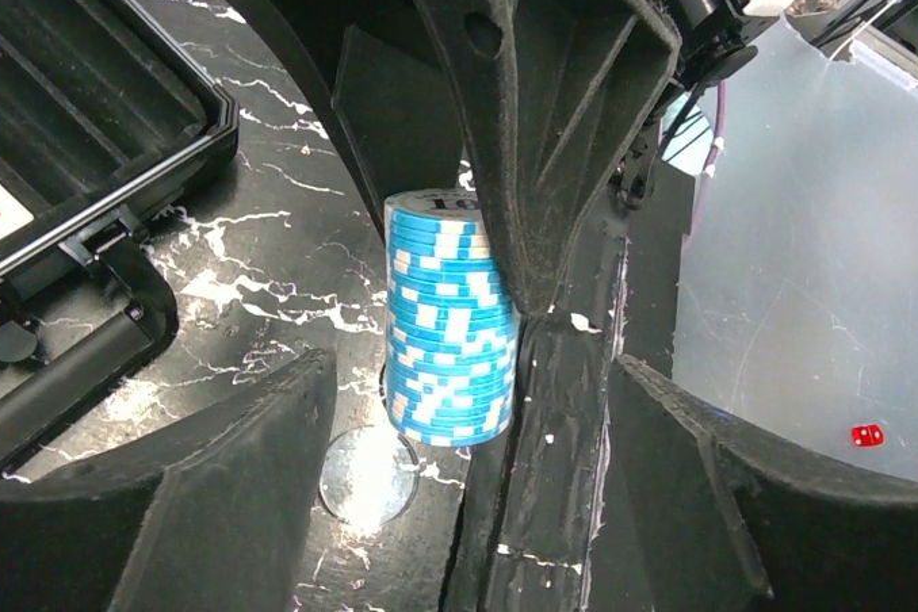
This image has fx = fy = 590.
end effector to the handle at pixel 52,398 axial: 2 in
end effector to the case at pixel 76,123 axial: 7 in
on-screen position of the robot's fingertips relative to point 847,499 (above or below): Above
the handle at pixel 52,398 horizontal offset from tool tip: Left by 8 in
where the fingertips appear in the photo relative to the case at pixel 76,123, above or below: Below
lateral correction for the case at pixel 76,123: Left
